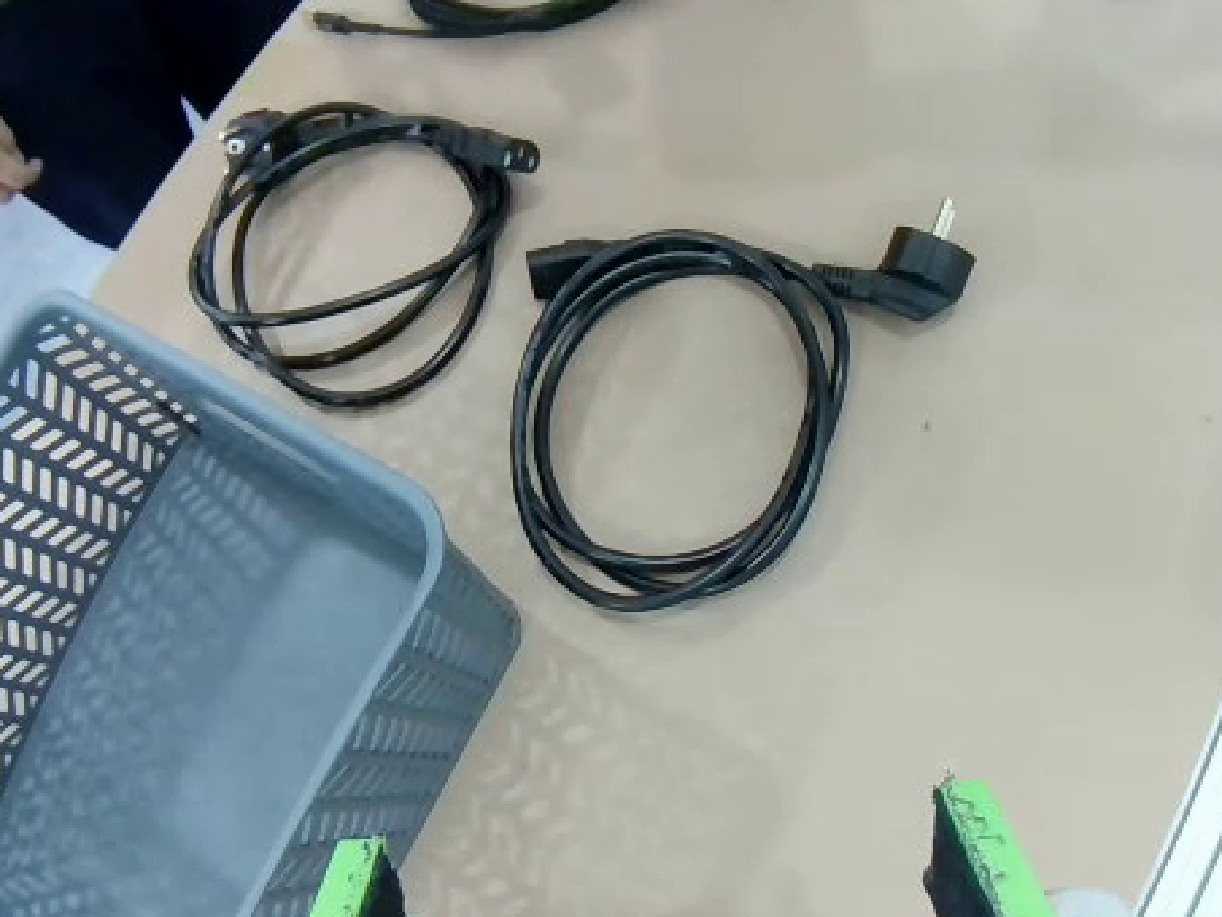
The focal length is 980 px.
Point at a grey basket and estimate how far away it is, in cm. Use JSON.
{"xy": [184, 648], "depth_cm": 41.3}
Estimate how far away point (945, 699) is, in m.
0.369
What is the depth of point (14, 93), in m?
0.646
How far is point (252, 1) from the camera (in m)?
0.818
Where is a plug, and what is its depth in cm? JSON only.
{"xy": [921, 276], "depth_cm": 38.3}
